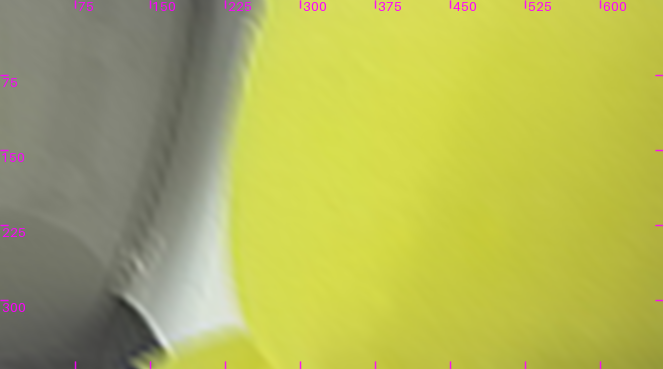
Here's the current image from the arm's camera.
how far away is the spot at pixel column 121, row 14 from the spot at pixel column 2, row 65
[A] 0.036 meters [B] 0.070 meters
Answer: [B] 0.070 meters
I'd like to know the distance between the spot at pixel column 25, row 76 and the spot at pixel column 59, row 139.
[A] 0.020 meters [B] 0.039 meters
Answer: [B] 0.039 meters
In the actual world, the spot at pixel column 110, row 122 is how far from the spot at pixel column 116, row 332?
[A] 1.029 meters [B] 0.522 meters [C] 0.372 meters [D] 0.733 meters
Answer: [C] 0.372 meters
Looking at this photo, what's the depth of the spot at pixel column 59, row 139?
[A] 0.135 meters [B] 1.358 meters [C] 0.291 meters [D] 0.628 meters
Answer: [C] 0.291 meters
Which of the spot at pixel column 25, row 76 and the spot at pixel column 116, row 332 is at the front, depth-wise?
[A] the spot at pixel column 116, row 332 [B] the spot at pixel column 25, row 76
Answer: [B] the spot at pixel column 25, row 76
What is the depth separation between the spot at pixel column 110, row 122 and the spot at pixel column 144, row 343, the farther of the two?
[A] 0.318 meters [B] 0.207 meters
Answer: [A] 0.318 meters
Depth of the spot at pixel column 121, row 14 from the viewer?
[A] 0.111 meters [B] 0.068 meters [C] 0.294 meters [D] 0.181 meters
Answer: [C] 0.294 meters
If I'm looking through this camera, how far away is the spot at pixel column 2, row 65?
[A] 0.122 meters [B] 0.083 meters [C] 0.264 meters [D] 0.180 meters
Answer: [C] 0.264 meters
